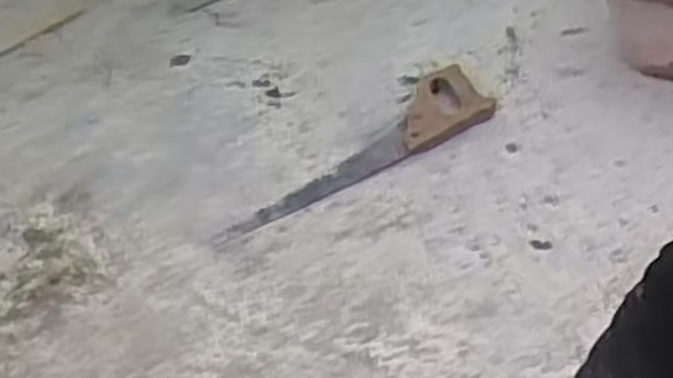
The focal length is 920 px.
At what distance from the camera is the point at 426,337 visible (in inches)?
41.88

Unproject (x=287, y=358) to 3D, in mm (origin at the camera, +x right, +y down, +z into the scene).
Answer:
(-56, 195, 1058)

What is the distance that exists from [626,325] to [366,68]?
38.87 inches

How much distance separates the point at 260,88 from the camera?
4.839 ft

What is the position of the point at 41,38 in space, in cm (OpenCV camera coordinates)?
(-51.1, -26.1, 159.4)

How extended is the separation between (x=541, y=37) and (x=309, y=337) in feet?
2.325

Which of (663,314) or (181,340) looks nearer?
(663,314)

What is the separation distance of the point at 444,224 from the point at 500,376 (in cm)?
24.7

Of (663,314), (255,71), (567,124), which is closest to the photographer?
(663,314)

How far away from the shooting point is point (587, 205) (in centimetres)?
119.4

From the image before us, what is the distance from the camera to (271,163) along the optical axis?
4.369ft

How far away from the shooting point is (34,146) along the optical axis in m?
1.376

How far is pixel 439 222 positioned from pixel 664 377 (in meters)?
0.672

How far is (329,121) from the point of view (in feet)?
4.586

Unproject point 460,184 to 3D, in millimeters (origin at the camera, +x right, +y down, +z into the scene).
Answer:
(170, -6, 1253)

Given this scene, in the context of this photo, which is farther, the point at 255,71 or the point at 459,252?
the point at 255,71

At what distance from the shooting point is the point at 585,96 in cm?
137.3

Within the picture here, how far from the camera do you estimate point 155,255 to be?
1.188 m

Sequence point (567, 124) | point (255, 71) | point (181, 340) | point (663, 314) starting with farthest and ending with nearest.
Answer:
point (255, 71) > point (567, 124) > point (181, 340) > point (663, 314)

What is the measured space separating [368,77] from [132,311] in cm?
56.5

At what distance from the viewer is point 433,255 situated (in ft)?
3.802

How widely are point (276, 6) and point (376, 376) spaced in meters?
0.817
